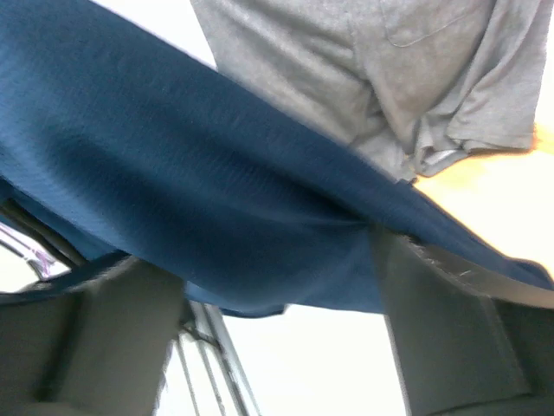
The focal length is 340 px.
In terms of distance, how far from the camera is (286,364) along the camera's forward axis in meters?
0.407

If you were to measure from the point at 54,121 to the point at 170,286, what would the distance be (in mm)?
70

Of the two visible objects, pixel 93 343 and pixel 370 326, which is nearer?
pixel 93 343

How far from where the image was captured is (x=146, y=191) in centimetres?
11.1

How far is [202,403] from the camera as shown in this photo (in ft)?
1.343

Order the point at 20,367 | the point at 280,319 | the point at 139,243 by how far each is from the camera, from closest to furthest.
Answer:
the point at 20,367
the point at 139,243
the point at 280,319

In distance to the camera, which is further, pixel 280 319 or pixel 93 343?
pixel 280 319

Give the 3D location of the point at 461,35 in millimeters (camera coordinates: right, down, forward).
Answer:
(213, -188, 373)

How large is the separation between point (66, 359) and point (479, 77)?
1.584 feet

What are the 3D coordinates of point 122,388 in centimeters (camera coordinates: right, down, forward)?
(-4.5, 5.6, 9.8)

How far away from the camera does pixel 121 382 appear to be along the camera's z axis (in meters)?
0.098

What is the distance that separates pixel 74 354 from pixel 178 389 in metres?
0.420

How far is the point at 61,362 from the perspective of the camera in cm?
7.4

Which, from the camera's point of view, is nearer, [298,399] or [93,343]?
[93,343]

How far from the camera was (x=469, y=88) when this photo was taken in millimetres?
412

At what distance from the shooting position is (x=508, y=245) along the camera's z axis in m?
0.383

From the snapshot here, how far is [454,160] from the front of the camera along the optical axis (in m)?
0.473

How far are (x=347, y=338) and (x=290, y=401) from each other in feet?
0.319

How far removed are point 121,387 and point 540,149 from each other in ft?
1.793

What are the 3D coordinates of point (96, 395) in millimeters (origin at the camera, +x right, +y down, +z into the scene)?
(-46, 51, 86)

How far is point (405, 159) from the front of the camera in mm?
478

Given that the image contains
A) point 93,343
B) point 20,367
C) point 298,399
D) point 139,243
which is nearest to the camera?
point 20,367
